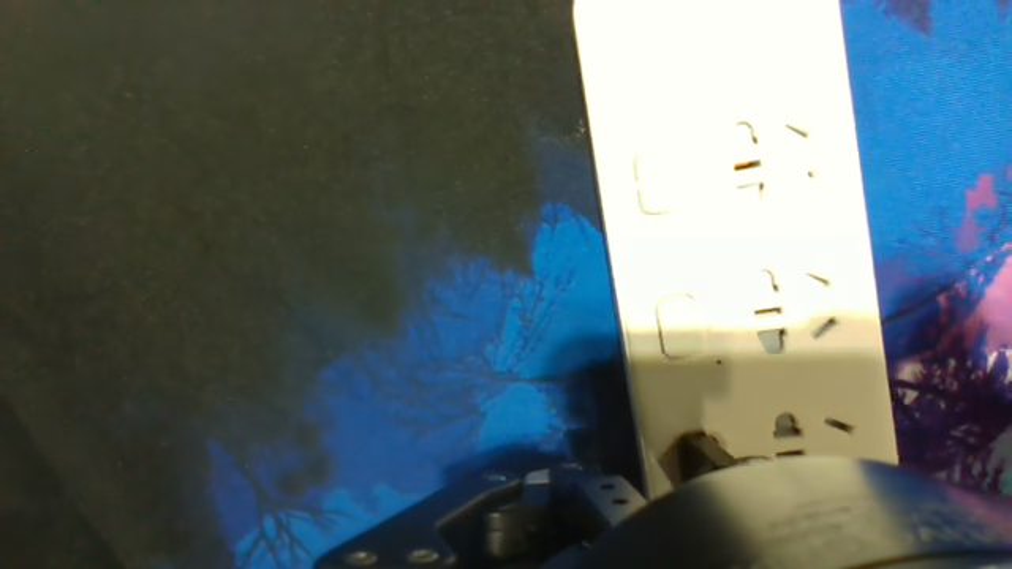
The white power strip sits 0.20 m from the camera.
